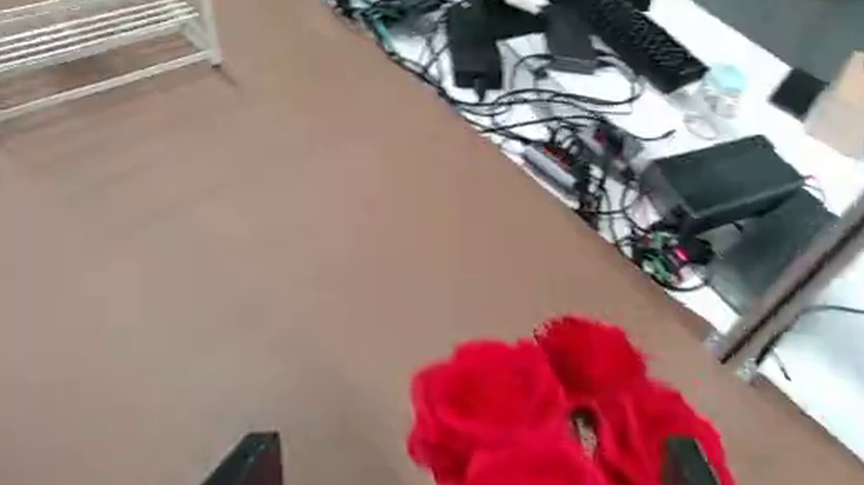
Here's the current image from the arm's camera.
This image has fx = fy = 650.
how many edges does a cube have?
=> a cube has 12 edges.
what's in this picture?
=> a gripper's view of a brown surface with something red and petal-like near the bottom and a messy white surface full of cables and electronics beside it.
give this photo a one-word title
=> roses
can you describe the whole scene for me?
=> the view looks down on a plain brown surface, with red flower-like shapes close to the dark gripper tips at the bottom. a white surface on the right is cluttered with black cables, a keyboard and electronics. a white slatted rack stands in the top left corner.
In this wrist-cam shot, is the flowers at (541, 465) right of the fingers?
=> Yes.
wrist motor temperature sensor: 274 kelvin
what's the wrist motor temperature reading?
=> it's reading 274 kelvin.
